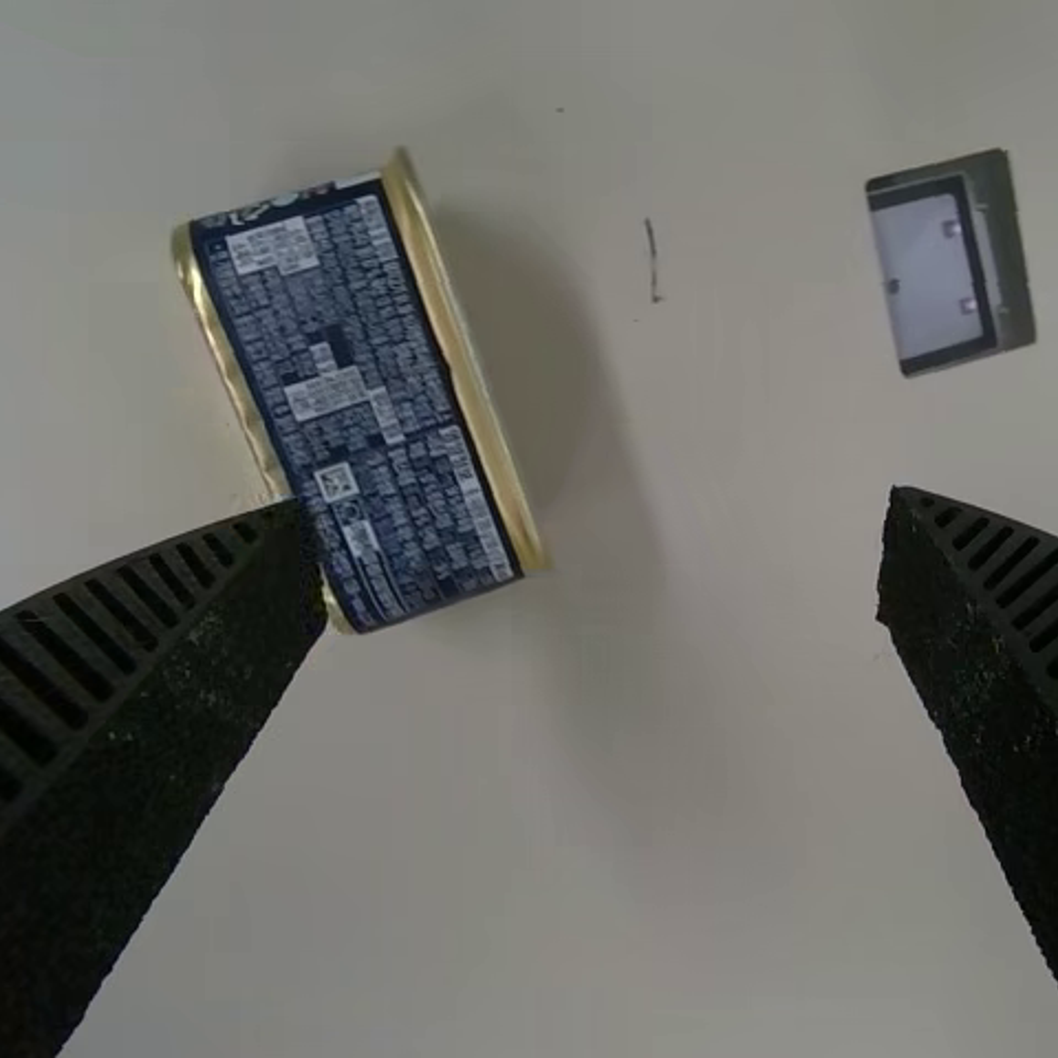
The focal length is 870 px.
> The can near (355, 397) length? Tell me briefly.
The object referred to as the can near (355, 397) is roughly 0.091 m long.
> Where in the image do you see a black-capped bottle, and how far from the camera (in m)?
The camera can't see the black-capped bottle from here.
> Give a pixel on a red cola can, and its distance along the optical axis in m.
There isn't a red cola can in this view.
